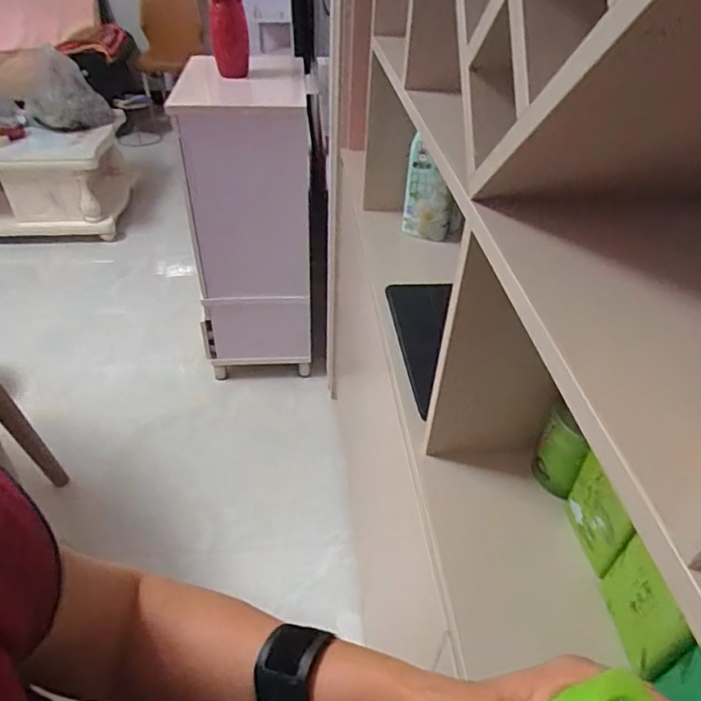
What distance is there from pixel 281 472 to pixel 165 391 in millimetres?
559

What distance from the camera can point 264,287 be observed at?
7.017ft

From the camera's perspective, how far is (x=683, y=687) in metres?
0.414

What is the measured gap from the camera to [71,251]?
2621 mm

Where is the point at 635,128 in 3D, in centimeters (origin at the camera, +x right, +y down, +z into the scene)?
(18.8, -14.6, 36.2)

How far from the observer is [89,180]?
2514 mm

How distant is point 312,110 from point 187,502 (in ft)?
6.043

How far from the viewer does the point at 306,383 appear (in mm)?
2010

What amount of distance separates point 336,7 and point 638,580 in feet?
4.154

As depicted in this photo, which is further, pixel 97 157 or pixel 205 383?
pixel 97 157

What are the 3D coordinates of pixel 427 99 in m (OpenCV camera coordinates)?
(0.097, -0.314, 0.686)

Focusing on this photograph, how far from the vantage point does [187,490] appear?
180.5cm

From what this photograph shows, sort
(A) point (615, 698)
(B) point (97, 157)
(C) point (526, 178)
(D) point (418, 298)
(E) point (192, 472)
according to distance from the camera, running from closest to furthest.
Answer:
(A) point (615, 698) → (C) point (526, 178) → (D) point (418, 298) → (E) point (192, 472) → (B) point (97, 157)

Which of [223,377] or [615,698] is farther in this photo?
[223,377]

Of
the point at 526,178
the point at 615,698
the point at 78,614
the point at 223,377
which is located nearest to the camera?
the point at 615,698

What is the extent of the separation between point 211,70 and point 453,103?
45.96 inches

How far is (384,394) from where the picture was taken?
73.41 inches

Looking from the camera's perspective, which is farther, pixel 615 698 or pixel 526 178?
pixel 526 178

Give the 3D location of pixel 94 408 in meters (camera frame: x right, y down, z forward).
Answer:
(-0.947, 0.214, 2.033)

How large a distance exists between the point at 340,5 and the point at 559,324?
42.29 inches

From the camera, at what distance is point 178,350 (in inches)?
83.71

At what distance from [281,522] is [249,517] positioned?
4.13 inches

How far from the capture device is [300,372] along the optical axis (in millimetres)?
2024
